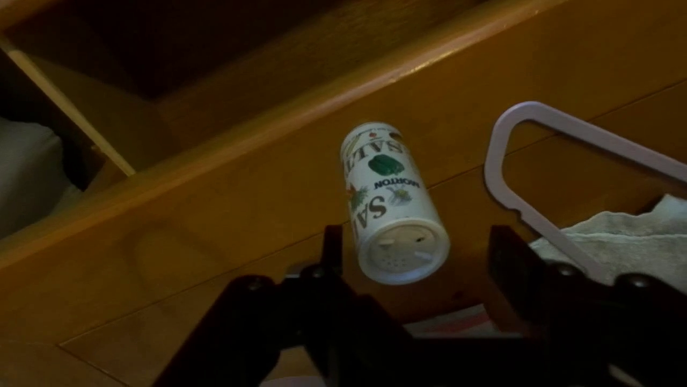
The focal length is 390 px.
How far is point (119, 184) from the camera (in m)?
0.272
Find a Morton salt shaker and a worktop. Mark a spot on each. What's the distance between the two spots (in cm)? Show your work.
Morton salt shaker: pixel (394, 199), depth: about 16.6 cm
Worktop: pixel (241, 214), depth: about 26.5 cm
Difference in the image plane: about 9.1 cm
Depth difference = 26.5 - 16.6 = 9.9 cm
Straight-line distance = sqrt(difference in the image plane^2 + depth difference^2) = sqrt(9.1^2 + 9.9^2) = 13.4 cm
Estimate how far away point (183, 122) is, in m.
0.494
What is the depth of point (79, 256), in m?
0.272
